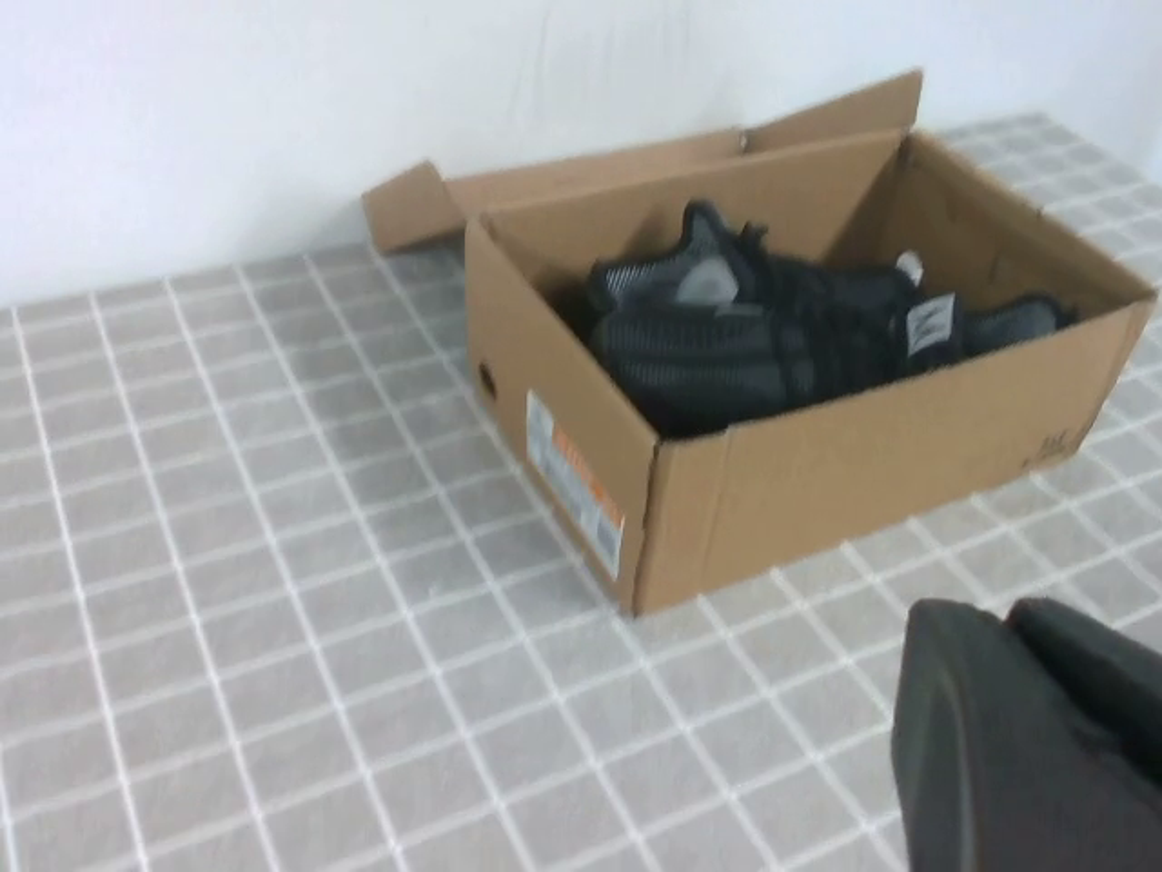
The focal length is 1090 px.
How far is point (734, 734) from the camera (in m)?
0.521
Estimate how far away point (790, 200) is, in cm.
72.5
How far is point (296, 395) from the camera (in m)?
0.690
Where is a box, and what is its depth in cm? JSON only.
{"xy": [683, 518], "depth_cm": 52.5}
